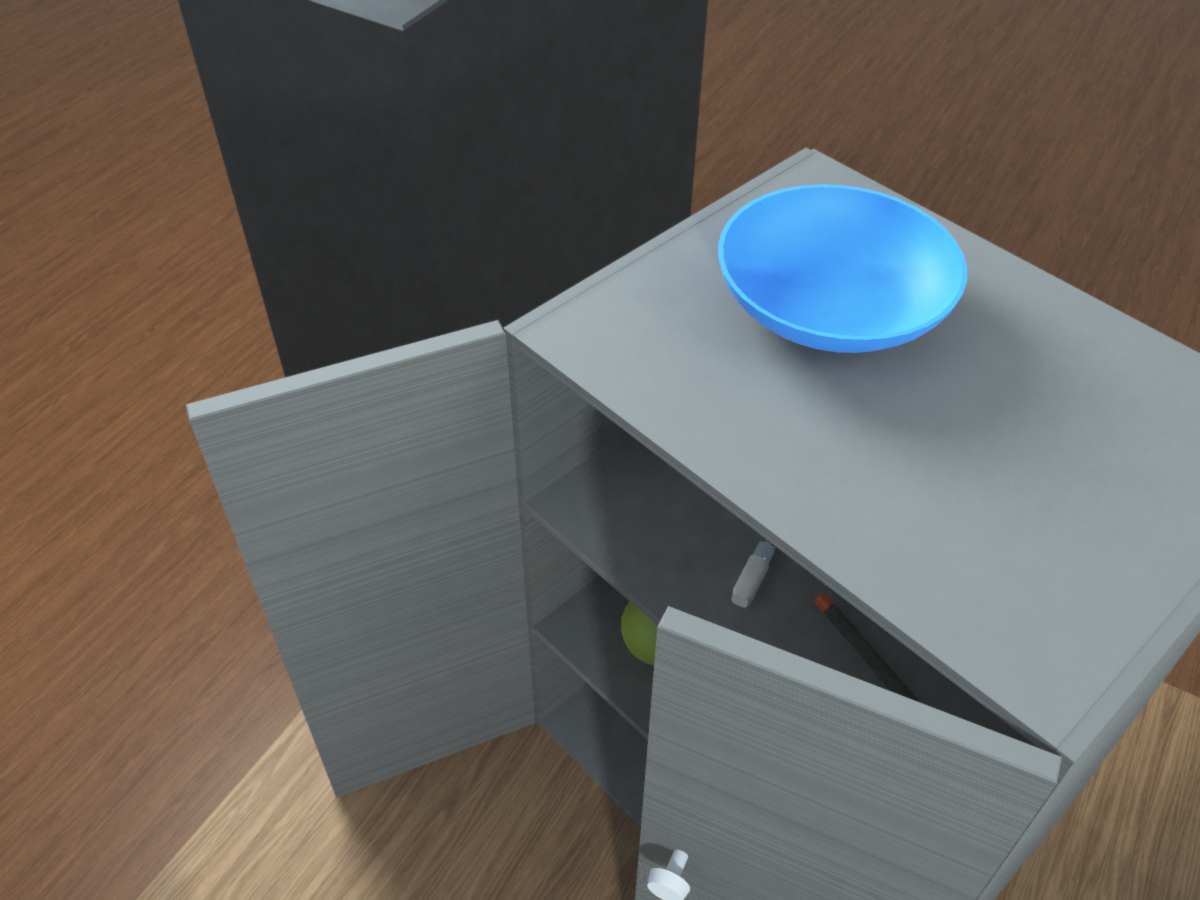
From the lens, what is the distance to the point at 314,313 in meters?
1.79

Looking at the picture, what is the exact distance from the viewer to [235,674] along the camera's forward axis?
2076 millimetres

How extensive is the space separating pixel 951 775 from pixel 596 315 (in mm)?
341

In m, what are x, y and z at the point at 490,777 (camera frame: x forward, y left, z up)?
(1.026, 0.101, -0.302)

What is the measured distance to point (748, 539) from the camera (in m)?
0.79

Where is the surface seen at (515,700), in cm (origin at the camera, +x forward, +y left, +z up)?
(101.5, 7.7, -22.9)

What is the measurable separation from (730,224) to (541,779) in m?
0.57

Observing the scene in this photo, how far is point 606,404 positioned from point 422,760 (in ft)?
1.69

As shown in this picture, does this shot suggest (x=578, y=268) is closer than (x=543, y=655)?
No

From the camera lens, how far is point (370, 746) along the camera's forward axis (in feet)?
3.18

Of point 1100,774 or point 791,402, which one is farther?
point 1100,774

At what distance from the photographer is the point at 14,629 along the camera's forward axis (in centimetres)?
213.8

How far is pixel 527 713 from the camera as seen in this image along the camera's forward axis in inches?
41.01

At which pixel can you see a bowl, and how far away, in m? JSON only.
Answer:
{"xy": [841, 267], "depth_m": 0.729}

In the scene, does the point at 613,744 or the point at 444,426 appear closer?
the point at 444,426

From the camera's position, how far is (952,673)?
0.53 m

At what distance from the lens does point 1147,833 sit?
0.99 meters

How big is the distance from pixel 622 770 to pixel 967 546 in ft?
1.75
